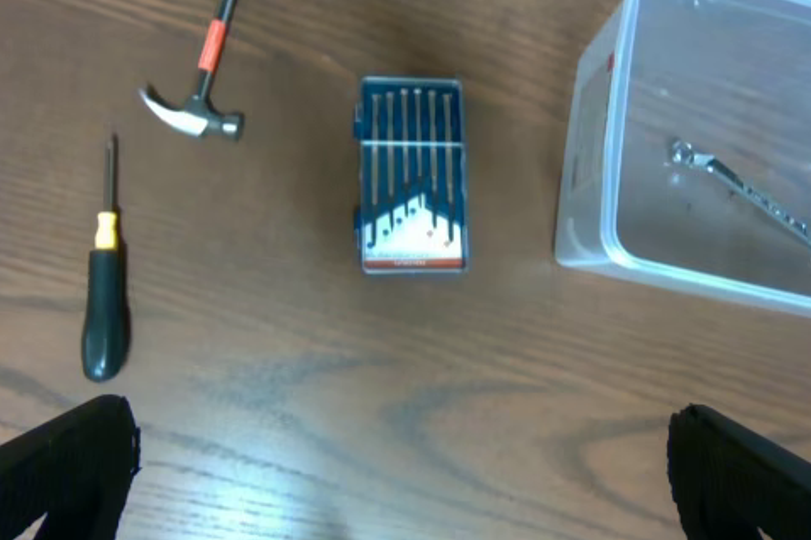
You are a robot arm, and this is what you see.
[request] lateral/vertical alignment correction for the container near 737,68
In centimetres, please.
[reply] right: 25.8 cm and up: 0.4 cm
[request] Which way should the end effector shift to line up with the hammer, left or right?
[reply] left
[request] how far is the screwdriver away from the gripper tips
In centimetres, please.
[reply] 28.2 cm
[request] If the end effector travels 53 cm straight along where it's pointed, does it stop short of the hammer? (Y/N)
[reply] N
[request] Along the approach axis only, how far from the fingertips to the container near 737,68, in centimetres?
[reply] 36.8 cm
